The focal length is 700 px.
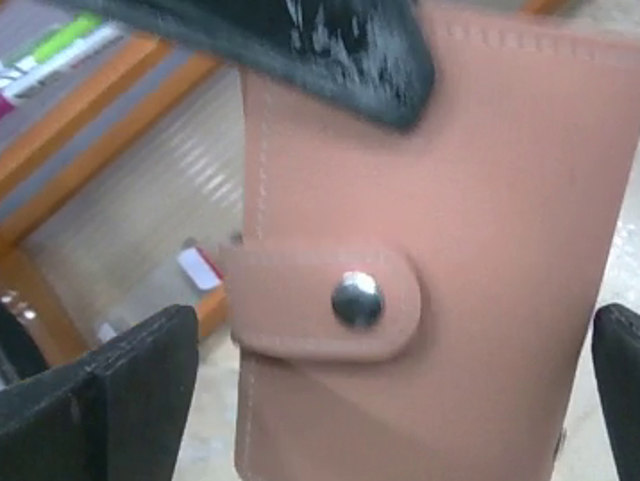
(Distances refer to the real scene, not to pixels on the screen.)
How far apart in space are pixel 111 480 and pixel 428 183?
6.9 centimetres

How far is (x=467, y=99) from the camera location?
118mm

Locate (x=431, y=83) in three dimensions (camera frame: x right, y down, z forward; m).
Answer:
(0.019, -0.026, 0.116)

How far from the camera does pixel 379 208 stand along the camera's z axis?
12.5 cm

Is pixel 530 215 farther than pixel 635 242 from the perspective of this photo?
No

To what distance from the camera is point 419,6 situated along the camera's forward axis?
11.5 cm

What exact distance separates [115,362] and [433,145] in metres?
0.06

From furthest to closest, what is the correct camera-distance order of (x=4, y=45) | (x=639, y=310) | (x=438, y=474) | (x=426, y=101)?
(x=4, y=45), (x=639, y=310), (x=438, y=474), (x=426, y=101)

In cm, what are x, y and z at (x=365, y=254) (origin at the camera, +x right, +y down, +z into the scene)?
(0.8, 0.3, 12.4)

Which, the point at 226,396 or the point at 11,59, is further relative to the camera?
the point at 226,396

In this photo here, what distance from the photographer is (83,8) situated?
0.354 ft

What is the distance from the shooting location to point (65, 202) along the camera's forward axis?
53.2 cm

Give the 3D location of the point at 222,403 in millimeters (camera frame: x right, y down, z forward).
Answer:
(-57, 97, 428)

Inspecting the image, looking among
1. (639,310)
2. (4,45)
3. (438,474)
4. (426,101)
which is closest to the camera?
(426,101)

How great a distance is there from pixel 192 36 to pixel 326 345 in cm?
5.8

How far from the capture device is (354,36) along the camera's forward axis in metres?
0.11

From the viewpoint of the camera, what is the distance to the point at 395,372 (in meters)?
0.13

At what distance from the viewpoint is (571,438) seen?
0.34 metres

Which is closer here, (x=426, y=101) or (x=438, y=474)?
(x=426, y=101)

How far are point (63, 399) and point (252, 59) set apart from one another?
0.06 m

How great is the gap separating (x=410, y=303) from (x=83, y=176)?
449 millimetres

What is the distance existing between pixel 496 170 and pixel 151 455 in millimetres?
78

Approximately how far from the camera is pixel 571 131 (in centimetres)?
11.8
